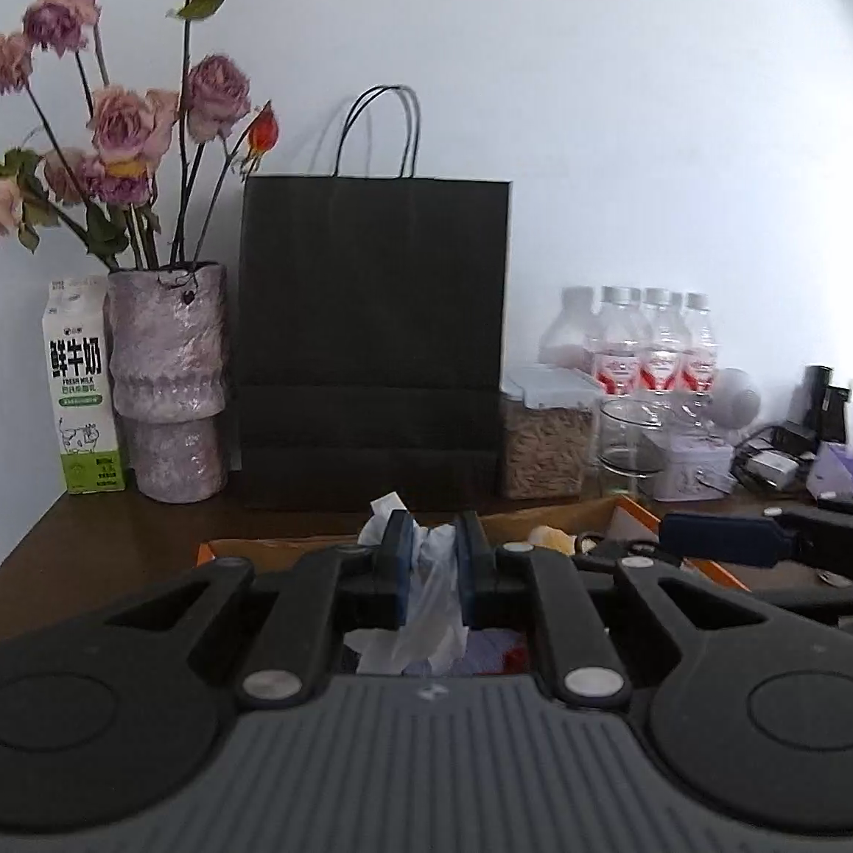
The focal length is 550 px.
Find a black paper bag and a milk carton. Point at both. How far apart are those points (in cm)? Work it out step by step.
Black paper bag: at (372, 286), depth ≈ 50.3 cm
Milk carton: at (73, 319), depth ≈ 47.3 cm
Offset in the image plane ≈ 31.3 cm
Depth offset = 50.3 - 47.3 = 3.0 cm
Distance = √(offset in the image plane² + depth offset²) = √(31.3² + 3.0²) = 31.4 cm
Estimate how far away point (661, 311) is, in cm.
63.6
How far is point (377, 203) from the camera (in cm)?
48.9
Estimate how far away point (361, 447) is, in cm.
53.4
